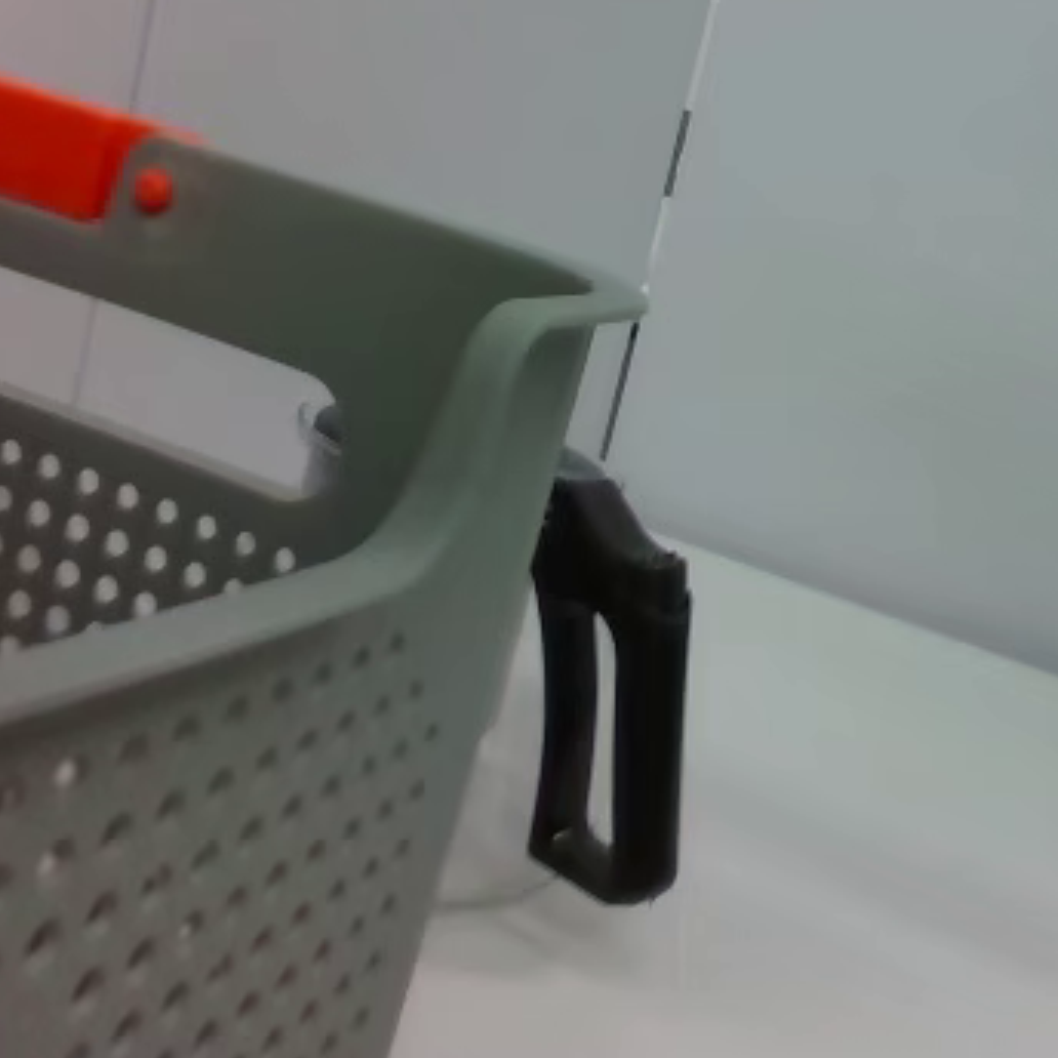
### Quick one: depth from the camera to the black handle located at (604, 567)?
19.0 inches

